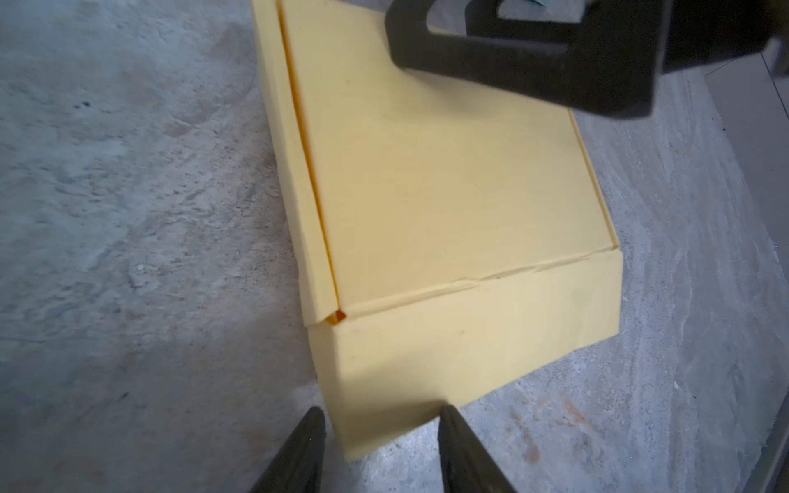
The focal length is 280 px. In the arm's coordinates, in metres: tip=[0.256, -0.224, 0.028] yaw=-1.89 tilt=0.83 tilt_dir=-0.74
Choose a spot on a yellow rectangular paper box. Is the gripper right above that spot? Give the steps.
Yellow rectangular paper box: at (456, 245)
Where the gripper would land: (378, 421)
Gap right in the picture ≈ 0.024 m
Gap up in the picture ≈ 0.056 m
Picture right, in the arm's axes = (cos(yaw), sin(yaw)) = (cos(-1.89), sin(-1.89)) = (-0.314, -0.949)
Picture up, in the arm's axes = (-sin(yaw), cos(yaw)) = (0.949, -0.314)
Move = gap right × picture right + gap up × picture up = 0.024 × (-0.314, -0.949) + 0.056 × (0.949, -0.314) = (0.046, -0.040) m
Target = tip + move = (0.256, -0.224) + (0.046, -0.040) = (0.302, -0.264) m
Distance to move = √(0.046² + (-0.040)²) = 0.061 m
Lined up (within 0.02 m)? 0.061 ≥ 0.02, so no
